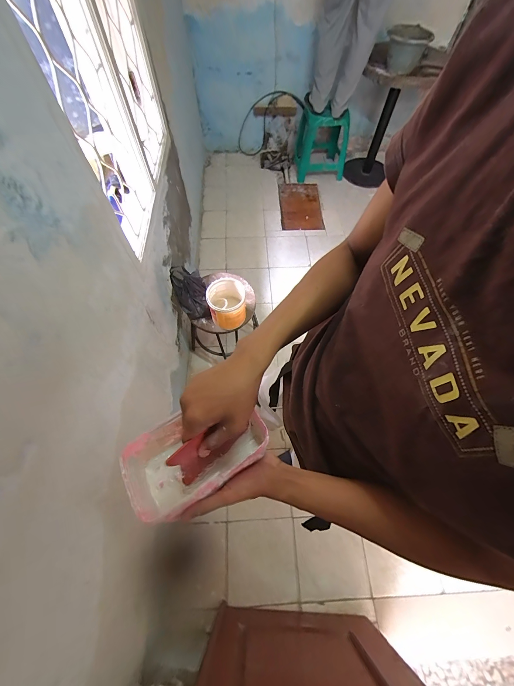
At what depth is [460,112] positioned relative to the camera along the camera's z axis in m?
0.196

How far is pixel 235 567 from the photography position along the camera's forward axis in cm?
117.9

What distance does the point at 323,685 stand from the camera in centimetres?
68.0

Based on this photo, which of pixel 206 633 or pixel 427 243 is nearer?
pixel 427 243

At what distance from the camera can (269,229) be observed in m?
2.162

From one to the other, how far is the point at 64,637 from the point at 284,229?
89.59 inches

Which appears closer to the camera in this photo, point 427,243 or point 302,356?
point 427,243

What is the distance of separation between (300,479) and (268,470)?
0.153 feet

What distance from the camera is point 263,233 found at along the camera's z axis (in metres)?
2.138

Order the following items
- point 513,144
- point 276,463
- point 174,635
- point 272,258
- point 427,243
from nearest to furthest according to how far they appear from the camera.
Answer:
point 513,144 < point 427,243 < point 276,463 < point 174,635 < point 272,258

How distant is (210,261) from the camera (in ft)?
6.649

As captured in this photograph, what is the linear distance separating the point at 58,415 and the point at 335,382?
0.549 metres

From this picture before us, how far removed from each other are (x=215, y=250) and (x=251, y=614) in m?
2.035

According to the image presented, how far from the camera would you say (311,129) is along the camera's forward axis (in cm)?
208.2

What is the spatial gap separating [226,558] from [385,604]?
0.676m

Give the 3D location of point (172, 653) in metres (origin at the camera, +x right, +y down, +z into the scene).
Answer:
(-0.310, 1.135, 1.012)

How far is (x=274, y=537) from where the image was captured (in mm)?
1254

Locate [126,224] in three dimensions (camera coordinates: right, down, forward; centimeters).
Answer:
(-46.8, -42.5, 99.0)

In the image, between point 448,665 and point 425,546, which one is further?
point 448,665

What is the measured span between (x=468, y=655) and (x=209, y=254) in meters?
2.451

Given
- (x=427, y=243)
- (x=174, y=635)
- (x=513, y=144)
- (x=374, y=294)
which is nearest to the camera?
(x=513, y=144)

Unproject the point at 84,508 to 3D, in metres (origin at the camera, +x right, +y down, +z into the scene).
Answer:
(-0.379, 0.363, 0.609)

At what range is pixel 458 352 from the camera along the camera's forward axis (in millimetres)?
189
